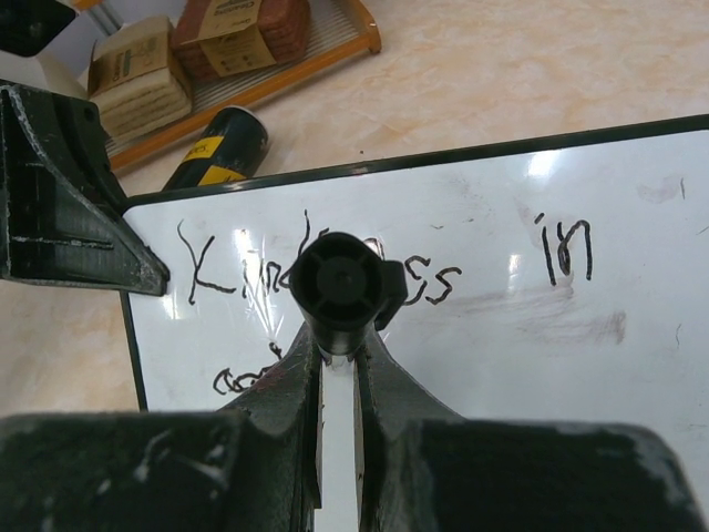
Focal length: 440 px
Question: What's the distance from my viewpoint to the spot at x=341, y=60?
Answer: Roughly 507 millimetres

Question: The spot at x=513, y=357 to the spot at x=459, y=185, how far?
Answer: Roughly 78 millimetres

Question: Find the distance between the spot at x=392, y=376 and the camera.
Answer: Roughly 98 millimetres

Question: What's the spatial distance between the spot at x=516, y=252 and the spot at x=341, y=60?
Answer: Roughly 411 millimetres

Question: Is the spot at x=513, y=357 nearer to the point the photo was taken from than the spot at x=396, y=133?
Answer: Yes

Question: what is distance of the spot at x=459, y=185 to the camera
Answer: Roughly 186 millimetres

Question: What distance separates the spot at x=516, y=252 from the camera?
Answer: Roughly 183 millimetres

